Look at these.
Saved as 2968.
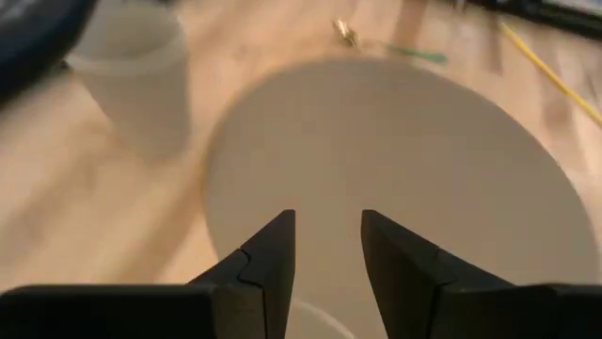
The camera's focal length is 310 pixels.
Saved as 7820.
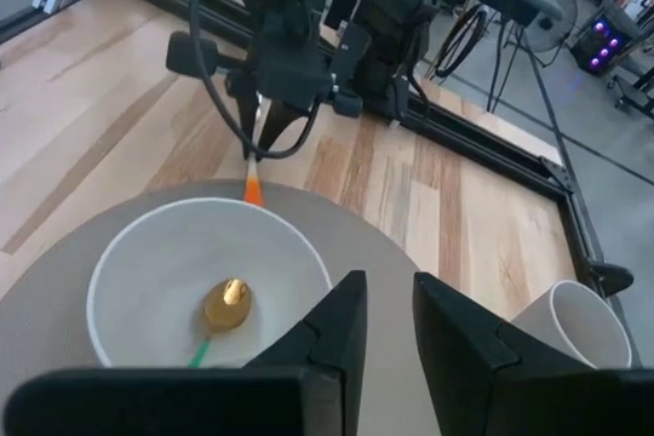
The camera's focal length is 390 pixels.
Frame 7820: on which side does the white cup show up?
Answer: right
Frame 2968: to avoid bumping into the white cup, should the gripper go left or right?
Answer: right
